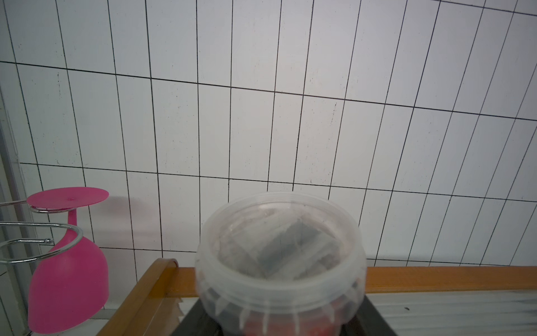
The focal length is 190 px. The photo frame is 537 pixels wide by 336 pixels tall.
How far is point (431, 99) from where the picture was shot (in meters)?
0.350

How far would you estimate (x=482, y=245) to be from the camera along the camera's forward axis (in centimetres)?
44.0

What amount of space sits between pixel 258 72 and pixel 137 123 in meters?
0.233

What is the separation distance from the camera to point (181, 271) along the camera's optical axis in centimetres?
15.1

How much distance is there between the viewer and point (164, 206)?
37.8 cm

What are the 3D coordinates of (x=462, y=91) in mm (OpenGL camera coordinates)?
(344, 134, -350)

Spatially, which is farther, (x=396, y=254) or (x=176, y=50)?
(x=396, y=254)

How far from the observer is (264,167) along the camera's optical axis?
1.201ft

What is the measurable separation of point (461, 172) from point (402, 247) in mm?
192

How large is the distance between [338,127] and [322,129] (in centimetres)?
3.0

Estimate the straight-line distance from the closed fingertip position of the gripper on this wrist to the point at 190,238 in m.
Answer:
0.364

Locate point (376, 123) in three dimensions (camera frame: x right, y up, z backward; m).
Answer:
(0.185, 0.080, -0.355)

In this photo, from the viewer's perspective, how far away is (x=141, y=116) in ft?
1.097

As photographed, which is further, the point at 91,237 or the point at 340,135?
the point at 91,237

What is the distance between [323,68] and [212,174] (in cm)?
27.2

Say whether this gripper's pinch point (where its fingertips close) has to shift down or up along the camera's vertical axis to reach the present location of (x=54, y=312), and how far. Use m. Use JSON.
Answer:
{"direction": "down", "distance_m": 0.125}

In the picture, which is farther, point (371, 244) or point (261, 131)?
point (371, 244)

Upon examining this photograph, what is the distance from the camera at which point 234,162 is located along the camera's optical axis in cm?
36.2

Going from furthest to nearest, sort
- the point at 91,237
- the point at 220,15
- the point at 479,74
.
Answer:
the point at 91,237 > the point at 479,74 > the point at 220,15

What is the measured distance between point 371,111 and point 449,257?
386 mm

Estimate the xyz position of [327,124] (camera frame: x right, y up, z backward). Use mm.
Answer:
(92, 77, -350)

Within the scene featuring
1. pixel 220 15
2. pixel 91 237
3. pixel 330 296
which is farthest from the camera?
pixel 91 237

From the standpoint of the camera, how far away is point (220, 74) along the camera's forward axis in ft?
1.059

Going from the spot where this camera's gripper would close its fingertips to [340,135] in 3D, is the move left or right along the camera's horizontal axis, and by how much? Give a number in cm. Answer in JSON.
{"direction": "right", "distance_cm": 11.9}

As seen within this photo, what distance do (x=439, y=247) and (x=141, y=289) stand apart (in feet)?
1.844

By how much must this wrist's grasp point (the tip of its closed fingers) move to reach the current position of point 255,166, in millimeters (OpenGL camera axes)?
(-44, 55, -270)

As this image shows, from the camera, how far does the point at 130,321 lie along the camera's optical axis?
101mm
